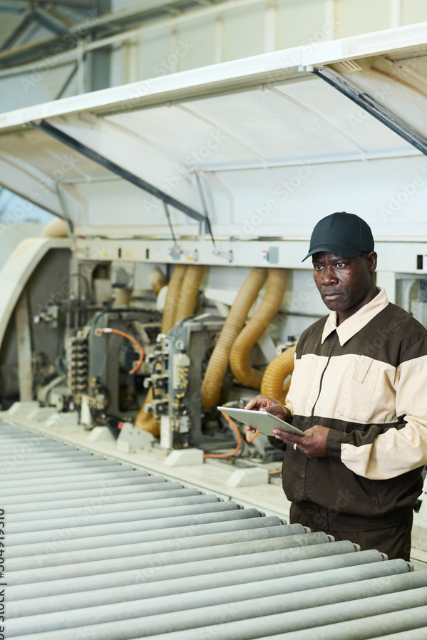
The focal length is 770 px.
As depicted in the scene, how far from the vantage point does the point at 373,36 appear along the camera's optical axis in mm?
2969

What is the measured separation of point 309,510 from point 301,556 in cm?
57

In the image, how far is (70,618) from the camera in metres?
1.55

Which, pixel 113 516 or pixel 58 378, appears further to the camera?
pixel 58 378

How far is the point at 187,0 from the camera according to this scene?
27.1 feet

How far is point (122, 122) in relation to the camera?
5.28 metres

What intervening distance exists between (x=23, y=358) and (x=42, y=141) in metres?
2.09

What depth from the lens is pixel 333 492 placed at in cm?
238

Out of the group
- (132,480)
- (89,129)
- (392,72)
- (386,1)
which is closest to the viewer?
(132,480)

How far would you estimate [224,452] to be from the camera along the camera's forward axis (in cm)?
545

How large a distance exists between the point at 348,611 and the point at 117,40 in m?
8.72

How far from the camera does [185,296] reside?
6.34 metres

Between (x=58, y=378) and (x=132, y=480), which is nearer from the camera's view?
(x=132, y=480)

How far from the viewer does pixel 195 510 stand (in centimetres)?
234

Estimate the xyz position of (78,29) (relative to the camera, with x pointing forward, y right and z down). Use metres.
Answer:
(9.69, -1.70, -3.66)

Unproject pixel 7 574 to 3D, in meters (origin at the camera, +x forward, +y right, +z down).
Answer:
(1.80, -0.48, 0.59)

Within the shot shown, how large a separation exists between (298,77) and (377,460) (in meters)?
2.15

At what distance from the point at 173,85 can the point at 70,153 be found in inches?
102

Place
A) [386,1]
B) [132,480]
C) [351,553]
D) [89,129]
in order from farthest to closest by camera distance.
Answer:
[386,1] → [89,129] → [132,480] → [351,553]

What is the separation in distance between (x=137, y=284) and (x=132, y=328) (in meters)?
0.79

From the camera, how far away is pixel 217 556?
1.93 m

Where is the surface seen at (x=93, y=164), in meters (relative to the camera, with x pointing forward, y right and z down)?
(6.43, -1.01, -1.30)
